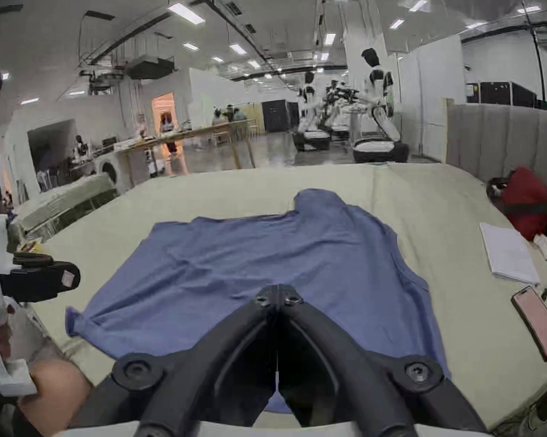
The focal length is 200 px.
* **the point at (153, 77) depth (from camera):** 5295 millimeters.
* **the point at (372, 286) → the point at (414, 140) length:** 3580 millimeters.
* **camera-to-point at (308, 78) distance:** 3166 millimeters.
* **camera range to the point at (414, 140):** 2742 millimeters.
